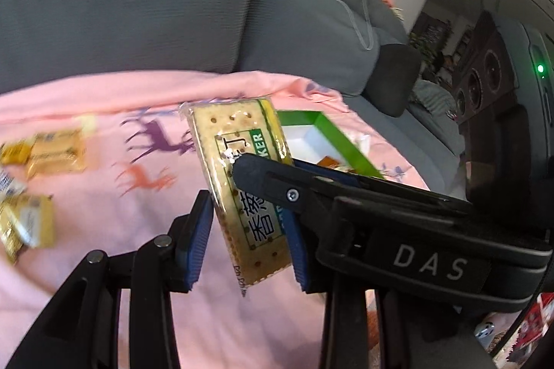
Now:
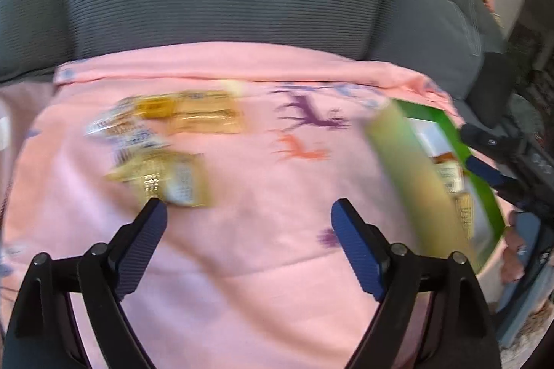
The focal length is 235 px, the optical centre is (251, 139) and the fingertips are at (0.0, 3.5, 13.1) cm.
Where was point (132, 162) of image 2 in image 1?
out of view
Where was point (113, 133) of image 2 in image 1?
out of view
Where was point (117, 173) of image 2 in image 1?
out of view
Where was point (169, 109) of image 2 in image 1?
[26, 154]
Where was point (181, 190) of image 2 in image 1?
[28, 234]
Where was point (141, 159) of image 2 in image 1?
[1, 206]
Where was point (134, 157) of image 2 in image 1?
out of view
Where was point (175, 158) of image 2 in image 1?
[26, 202]
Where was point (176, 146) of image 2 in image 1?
[31, 190]
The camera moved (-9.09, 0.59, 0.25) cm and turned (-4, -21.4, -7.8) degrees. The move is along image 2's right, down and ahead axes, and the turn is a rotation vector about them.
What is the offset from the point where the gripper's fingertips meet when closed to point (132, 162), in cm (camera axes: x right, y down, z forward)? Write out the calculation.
Same point in image 1: out of view, so can't triangulate
Depth by eye ≈ 20.8 cm
Right of the camera ≈ -11.6 cm
Down from the camera ≈ 2.2 cm
Offset = (right, down, depth) - fingertips = (-11.6, 2.2, 20.8) - (0.0, 3.5, 13.1) = (-11.6, -1.3, 7.7) cm
Between the fingers? no
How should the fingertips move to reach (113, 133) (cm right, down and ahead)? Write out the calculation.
Same point in image 1: out of view, so can't triangulate
Depth by eye ≈ 22.4 cm
Right of the camera ≈ -15.0 cm
Down from the camera ≈ -0.7 cm
Offset = (right, down, depth) - fingertips = (-15.0, -0.7, 22.4) - (0.0, 3.5, 13.1) = (-15.0, -4.2, 9.3) cm
Between the fingers? no
